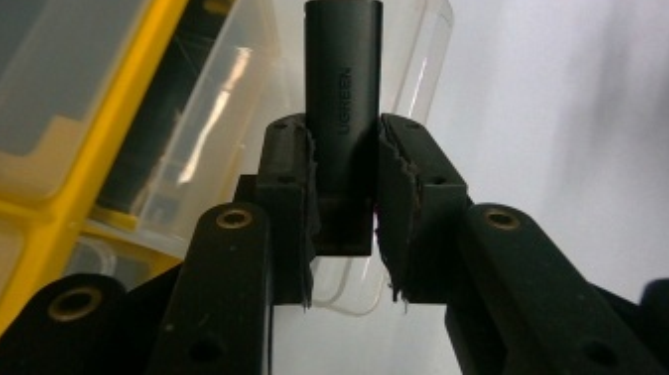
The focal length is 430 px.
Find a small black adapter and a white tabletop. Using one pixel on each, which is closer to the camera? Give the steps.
Small black adapter: pixel (342, 112), depth ≈ 8.9 cm
White tabletop: pixel (596, 48), depth ≈ 25.9 cm
Depths: 8.9 < 25.9
Answer: small black adapter
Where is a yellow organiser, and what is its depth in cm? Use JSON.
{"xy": [143, 68], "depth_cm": 14.5}
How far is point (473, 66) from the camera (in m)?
0.26
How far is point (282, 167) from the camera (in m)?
0.08
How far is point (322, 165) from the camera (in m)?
0.09
